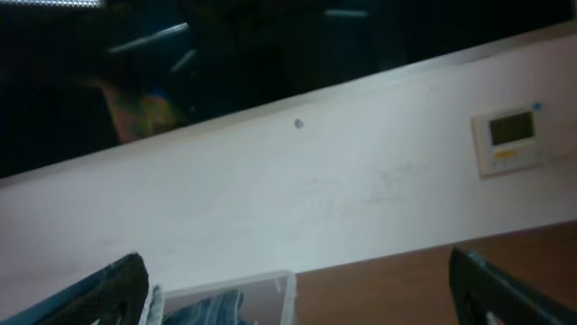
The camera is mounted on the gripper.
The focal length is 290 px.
Q1. Where does the container at (267, 289) lie vertically with respect to the gripper's line of approach, according to the wrist camera, in centimeters?
A1. down 27.1

Q2. With respect to the gripper, is the container at (267, 289) located on the left or on the right?
A2. left

Q3. how far ahead along the gripper direction is the container at (267, 289)
(in centimeters) Just the number.
A3. 23.4

